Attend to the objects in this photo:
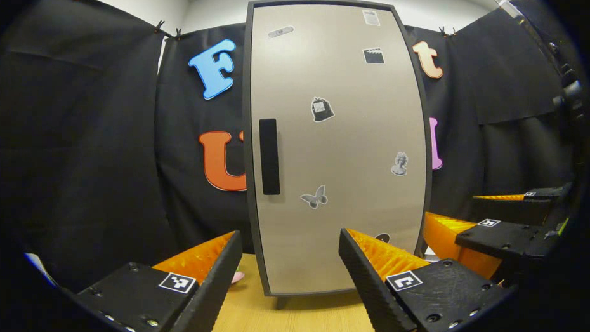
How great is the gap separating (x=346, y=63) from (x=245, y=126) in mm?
249

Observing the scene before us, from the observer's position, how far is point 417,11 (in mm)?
763

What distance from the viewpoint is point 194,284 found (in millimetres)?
70

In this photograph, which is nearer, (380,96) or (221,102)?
(380,96)

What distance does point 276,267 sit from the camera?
406 mm

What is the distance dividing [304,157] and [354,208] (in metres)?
0.15

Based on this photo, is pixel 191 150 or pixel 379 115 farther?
pixel 191 150

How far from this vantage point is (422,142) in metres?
0.36

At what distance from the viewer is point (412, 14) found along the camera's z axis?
2.536 ft

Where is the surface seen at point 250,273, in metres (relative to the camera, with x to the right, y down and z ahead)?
(-0.164, 0.466, 0.654)

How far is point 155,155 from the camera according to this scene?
813mm

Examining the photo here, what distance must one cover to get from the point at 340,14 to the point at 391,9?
6.02 inches

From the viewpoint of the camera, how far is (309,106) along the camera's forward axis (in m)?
0.37

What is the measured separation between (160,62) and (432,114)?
1.47 metres

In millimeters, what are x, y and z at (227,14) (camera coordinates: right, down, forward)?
(-516, -1260, 1051)

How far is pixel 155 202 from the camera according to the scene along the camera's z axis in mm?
764

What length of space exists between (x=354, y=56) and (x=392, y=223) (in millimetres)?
408

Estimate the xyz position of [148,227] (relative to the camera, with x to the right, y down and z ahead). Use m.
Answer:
(-0.656, 0.342, 0.707)

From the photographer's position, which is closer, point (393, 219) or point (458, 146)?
point (393, 219)

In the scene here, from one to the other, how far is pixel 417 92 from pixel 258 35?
0.38m

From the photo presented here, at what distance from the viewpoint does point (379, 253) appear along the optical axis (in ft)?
0.36
